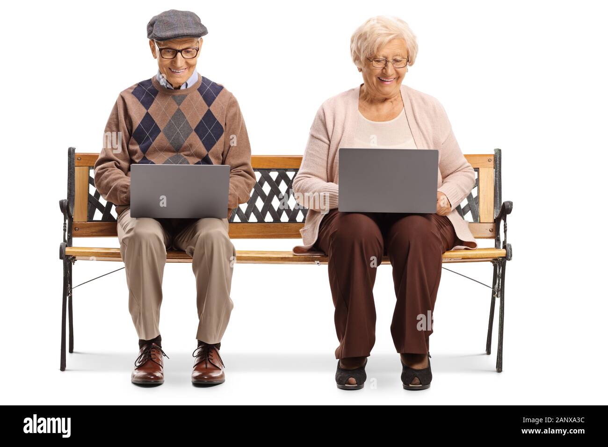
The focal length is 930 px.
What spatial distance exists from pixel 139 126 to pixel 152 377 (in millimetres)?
1176

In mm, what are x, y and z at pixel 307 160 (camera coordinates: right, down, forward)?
(18, -292, 4309)

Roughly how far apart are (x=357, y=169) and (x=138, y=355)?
140cm

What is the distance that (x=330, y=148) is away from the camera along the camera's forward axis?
4.29 metres

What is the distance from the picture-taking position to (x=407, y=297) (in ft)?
12.8

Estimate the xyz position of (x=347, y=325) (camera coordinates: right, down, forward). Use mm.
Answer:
(184, 429, 3928)

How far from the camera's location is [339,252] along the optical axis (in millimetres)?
3945

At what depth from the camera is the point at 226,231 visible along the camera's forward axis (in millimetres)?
4133

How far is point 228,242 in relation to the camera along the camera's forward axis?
4.07m

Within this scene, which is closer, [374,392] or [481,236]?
[374,392]

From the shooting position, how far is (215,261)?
13.2 ft

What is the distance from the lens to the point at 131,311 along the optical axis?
13.4 ft

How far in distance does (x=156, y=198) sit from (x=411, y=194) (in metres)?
1.10

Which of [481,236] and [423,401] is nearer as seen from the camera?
[423,401]

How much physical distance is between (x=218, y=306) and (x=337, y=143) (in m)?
0.93

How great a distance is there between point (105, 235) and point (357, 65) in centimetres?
152

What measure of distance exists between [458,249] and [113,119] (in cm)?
172

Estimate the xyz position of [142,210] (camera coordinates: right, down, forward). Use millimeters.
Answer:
(-709, -58, 4102)

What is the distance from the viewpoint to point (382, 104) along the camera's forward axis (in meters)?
4.36

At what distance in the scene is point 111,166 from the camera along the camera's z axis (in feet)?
14.2
